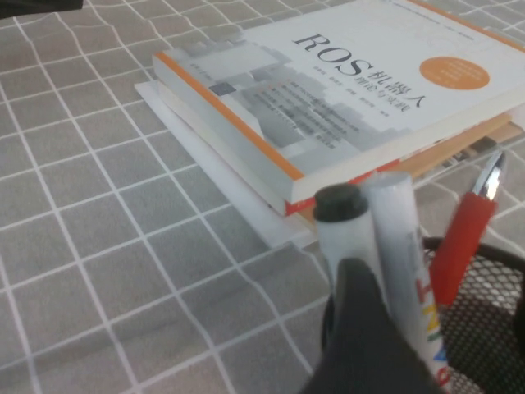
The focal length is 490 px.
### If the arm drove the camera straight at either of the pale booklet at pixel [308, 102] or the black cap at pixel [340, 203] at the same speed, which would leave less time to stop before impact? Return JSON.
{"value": "the black cap"}

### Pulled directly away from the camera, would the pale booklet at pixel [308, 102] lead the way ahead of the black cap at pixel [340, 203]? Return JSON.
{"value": "yes"}

